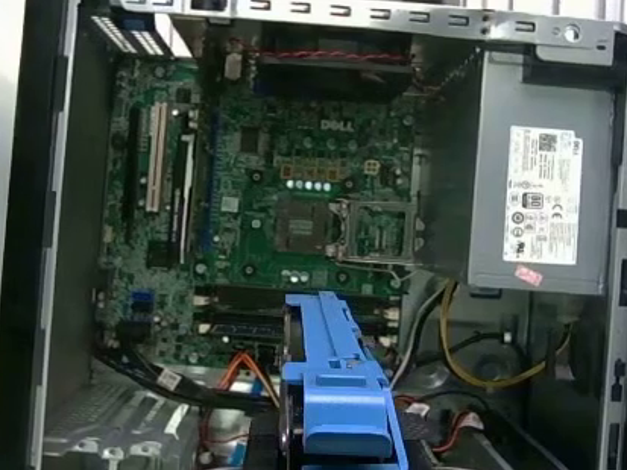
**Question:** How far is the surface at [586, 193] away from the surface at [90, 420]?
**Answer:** Approximately 13.1 inches

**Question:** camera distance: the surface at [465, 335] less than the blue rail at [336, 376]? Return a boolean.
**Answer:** False

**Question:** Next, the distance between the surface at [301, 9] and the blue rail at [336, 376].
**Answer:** Approximately 9.5 inches

